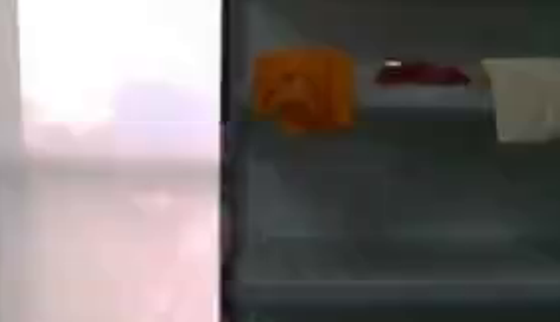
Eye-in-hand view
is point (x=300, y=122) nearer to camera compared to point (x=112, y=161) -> yes
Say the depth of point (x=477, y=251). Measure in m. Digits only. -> 1.46
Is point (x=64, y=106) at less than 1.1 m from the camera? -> no
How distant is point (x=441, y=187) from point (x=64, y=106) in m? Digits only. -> 0.99
